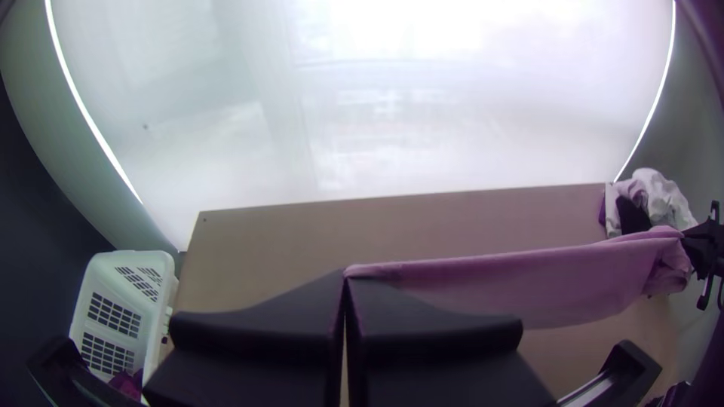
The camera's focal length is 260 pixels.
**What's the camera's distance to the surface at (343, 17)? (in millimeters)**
~369 millimeters

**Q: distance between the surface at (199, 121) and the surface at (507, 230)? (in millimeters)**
~705 millimeters

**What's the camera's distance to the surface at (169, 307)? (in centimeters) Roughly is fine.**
~37 centimeters

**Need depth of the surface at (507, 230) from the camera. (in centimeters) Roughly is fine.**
~43 centimeters

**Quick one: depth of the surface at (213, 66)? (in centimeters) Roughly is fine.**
~42 centimeters

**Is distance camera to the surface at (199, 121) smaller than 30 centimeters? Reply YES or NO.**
NO

